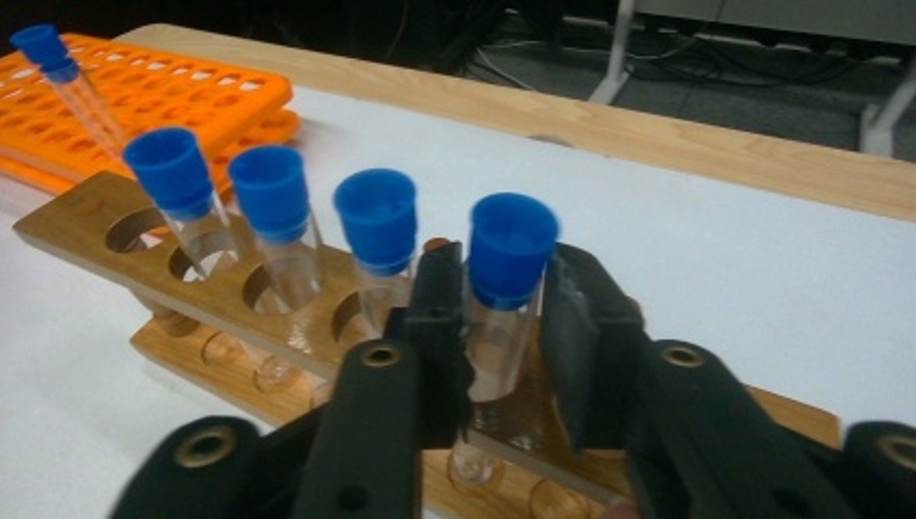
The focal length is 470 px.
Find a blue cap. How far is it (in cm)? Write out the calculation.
Pixel: (376, 195)
Edges: (342, 222), (415, 222)
Size in pixels = 415 - 342 = 73 px
Physical size ≈ 1.4 cm
Distance from the camera = focal length · physical size / size in pixels = 470 · 1.4 / 73 = 9.0 cm
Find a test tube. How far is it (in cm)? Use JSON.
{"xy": [35, 40], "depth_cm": 19.3}
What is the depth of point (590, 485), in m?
0.081
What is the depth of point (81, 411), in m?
0.202
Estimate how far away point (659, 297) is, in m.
0.226
